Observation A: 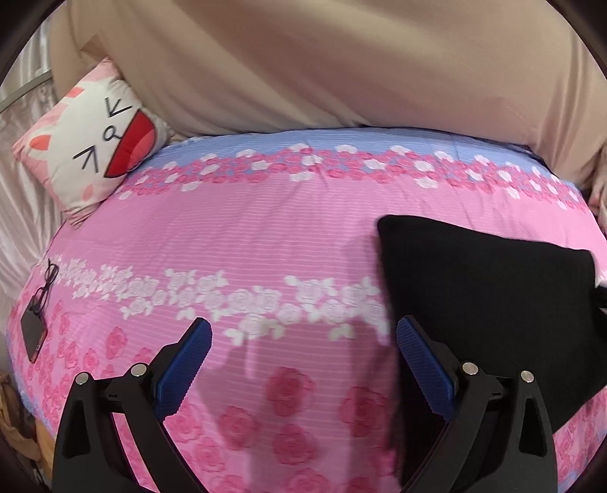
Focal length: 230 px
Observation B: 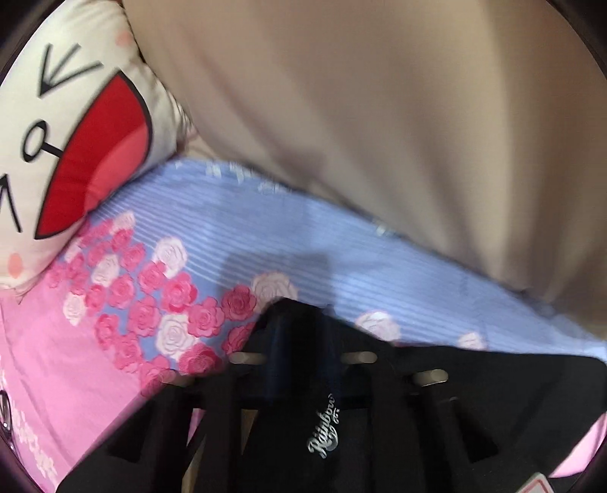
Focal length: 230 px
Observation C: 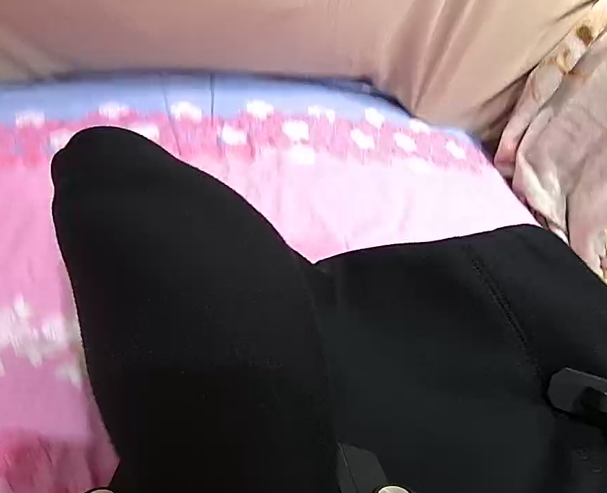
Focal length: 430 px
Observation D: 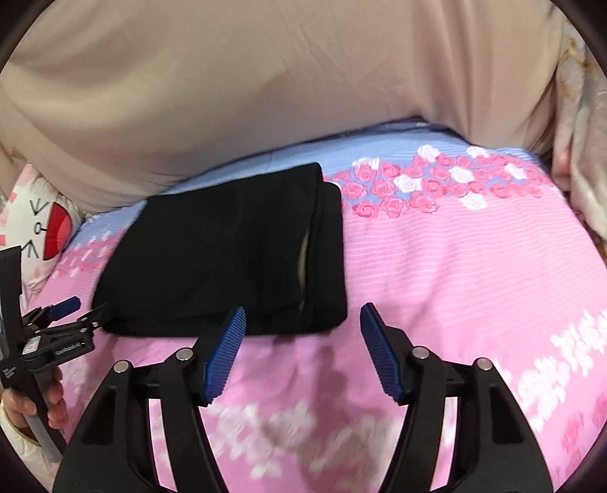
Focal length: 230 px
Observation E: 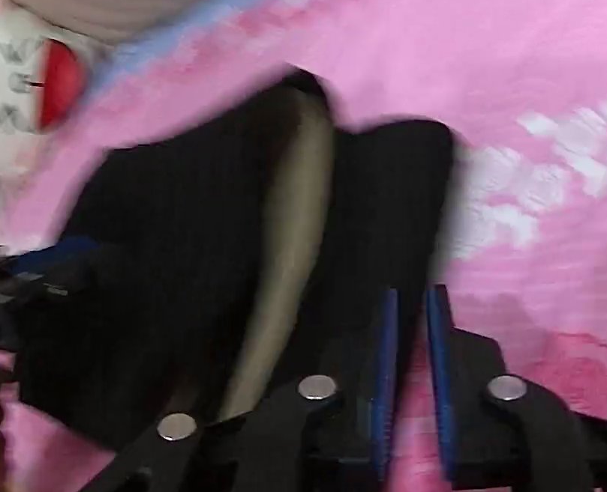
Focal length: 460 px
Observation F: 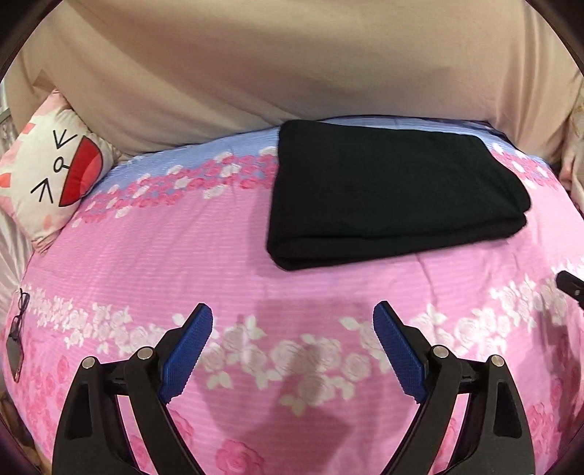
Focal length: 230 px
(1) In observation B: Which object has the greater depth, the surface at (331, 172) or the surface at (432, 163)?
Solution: The surface at (331, 172) is farther.
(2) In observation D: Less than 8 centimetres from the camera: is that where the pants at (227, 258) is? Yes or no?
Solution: no
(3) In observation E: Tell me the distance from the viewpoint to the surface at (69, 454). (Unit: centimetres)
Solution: Roughly 28.7 centimetres.
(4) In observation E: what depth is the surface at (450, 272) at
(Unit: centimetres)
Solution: Around 16.8 centimetres.
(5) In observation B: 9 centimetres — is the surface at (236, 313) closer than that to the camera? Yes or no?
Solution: no
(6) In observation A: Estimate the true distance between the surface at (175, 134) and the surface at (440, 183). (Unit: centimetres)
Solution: It's about 64.5 centimetres.
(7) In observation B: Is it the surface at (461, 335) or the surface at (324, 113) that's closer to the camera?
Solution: The surface at (324, 113), by the look of it.
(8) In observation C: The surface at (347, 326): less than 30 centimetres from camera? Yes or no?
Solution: yes
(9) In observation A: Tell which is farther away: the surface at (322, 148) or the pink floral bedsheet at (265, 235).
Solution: The surface at (322, 148), it's more distant.
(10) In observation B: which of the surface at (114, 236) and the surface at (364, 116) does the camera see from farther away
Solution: The surface at (114, 236).
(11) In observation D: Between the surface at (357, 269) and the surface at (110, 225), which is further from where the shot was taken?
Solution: The surface at (110, 225) is the more distant one.
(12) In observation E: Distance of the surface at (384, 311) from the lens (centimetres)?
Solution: I'd say 10.8 centimetres.
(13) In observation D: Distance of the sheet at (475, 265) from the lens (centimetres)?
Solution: That's 17.1 centimetres.
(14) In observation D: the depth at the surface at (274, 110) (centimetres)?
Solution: That's 27.4 centimetres.
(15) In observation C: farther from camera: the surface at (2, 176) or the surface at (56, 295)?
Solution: The more distant is the surface at (2, 176).
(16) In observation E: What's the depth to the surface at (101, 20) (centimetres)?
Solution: Depth: 71.8 centimetres.
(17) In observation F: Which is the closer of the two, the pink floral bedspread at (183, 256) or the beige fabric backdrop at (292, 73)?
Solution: The pink floral bedspread, by the look of it.
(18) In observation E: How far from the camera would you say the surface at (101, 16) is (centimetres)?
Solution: Roughly 70.4 centimetres from the viewpoint.
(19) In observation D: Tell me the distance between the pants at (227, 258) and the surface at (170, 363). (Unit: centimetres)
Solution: Straight line: 12.5 centimetres.
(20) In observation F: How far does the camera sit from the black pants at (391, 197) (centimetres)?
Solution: I'd say 18.3 centimetres.
